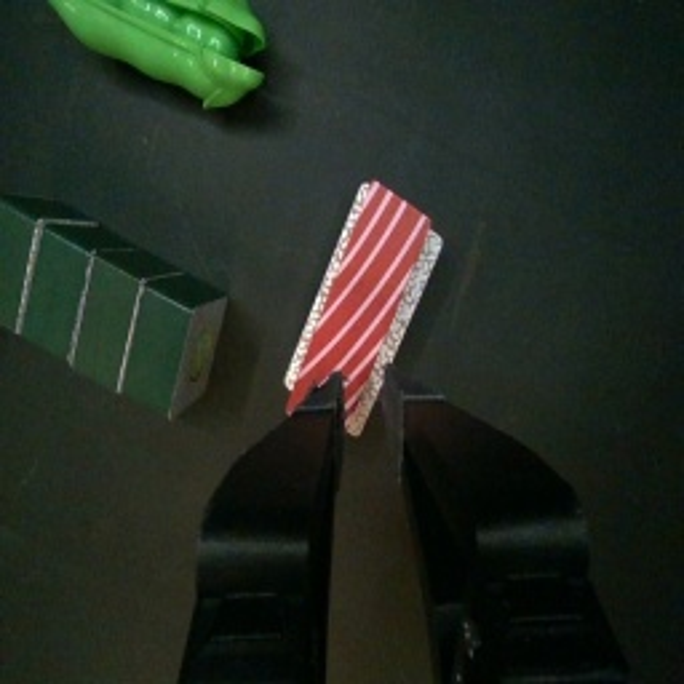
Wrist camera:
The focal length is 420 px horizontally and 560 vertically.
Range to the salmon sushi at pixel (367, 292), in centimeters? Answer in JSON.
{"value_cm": 15.6}
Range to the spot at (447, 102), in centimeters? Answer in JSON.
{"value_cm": 17.3}
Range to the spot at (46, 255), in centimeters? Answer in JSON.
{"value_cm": 15.7}
